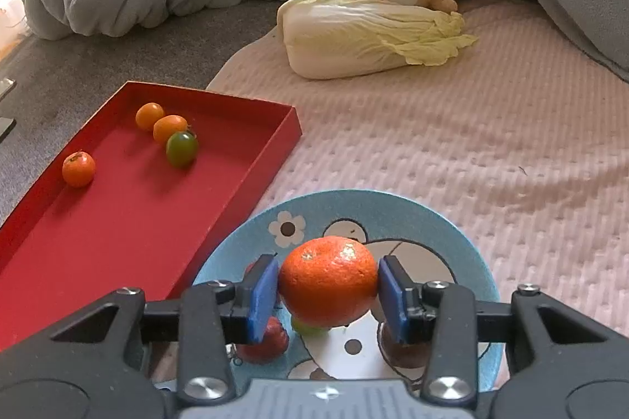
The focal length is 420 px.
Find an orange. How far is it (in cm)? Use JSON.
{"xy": [328, 289], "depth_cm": 13.4}
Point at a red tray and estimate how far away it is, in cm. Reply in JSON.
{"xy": [120, 209], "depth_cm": 35.4}
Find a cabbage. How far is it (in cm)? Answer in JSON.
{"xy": [363, 38], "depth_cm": 38.0}
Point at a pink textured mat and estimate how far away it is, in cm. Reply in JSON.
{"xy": [550, 165], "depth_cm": 30.1}
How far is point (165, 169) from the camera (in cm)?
37.7
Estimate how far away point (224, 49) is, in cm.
50.7
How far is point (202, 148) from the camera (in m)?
0.39
